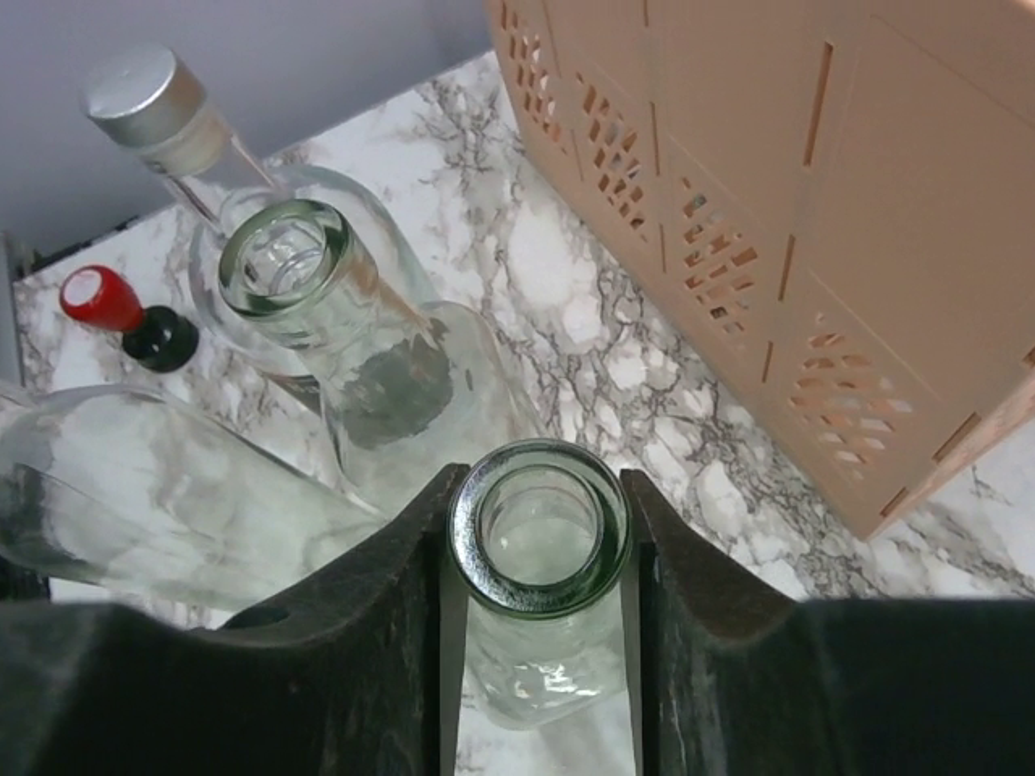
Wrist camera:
Calling sorted(objects, key=lambda o: o.y) on pixel coordinates with y pointing down, which is first, the silver cap at pixel 141,92 or the red-capped dark bottle at pixel 99,299?
Answer: the silver cap
With pixel x increasing to the right, is the red-capped dark bottle at pixel 99,299's x-coordinate minus the image centre's x negative or positive?
Answer: negative
